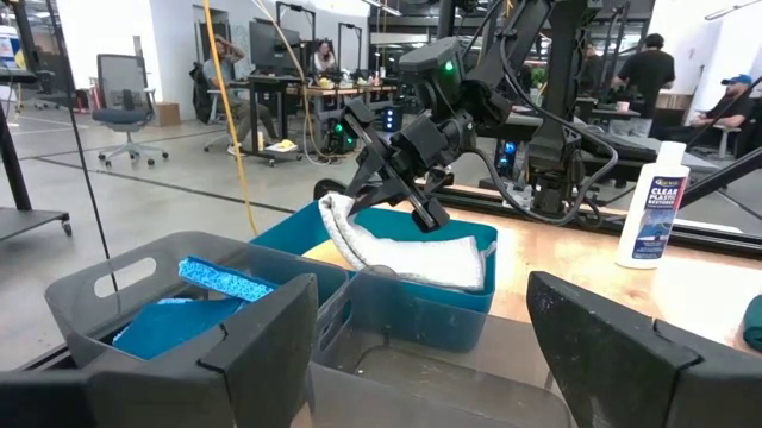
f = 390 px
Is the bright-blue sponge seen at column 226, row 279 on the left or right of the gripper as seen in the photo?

left

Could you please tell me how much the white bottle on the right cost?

Sorry, the photo can't show that.

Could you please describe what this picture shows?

A black robot arm holds a white cloth over a teal bin on a wooden work surface, with gray bins in front, a white bottle to the right, and people in a large workspace behind.

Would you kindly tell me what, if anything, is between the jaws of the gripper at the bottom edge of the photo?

It doesn't appear to be holding anything, as its jaws are open.

